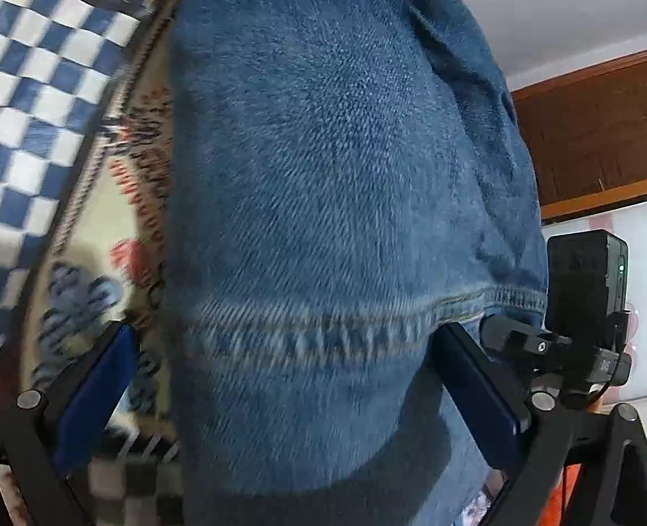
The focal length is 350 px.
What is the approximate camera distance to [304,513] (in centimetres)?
8.3

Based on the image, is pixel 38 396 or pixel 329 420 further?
pixel 329 420

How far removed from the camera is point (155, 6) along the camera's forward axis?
0.336 ft

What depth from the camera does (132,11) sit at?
0.320ft

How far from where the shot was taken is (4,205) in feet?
0.227

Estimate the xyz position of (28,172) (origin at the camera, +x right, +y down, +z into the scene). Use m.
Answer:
(-0.088, -0.025, 0.076)

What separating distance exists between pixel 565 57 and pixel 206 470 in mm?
2474

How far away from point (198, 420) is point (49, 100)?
0.114 m

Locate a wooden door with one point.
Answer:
[627,126]

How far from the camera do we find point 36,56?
0.258 feet

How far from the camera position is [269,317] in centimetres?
8.3

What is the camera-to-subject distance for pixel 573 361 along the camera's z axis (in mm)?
166

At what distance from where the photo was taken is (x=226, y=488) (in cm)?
8.4

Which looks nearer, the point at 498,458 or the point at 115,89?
the point at 498,458

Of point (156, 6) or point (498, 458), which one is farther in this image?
point (156, 6)

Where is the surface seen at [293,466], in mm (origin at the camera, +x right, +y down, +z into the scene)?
(-7, 56, 84)

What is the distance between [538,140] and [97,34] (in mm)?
2192

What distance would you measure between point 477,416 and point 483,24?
1.957m
